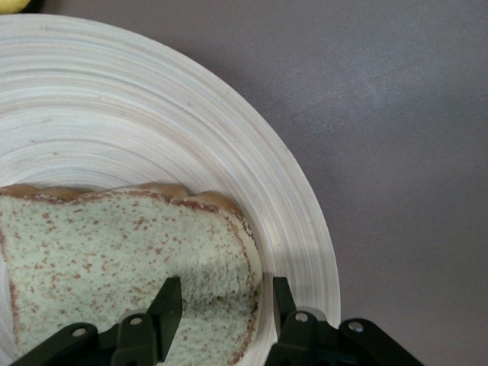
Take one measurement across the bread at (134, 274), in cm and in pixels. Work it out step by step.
Real size ≈ 13.7 cm
Endpoints: (8, 274), (261, 274)
Size in the image = 261 − 8 = 253 px
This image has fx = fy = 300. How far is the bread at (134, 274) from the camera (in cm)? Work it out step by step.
Distance from the camera = focal length × real size / size in the image = 300 × 13.7 / 253 = 16.2 cm
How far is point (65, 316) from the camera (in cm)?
16.2
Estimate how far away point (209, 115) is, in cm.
14.5
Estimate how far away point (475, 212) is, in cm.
18.8
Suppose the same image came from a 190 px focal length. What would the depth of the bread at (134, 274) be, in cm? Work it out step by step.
Distance from the camera = focal length × real size / size in the image = 190 × 13.7 / 253 = 10.3 cm
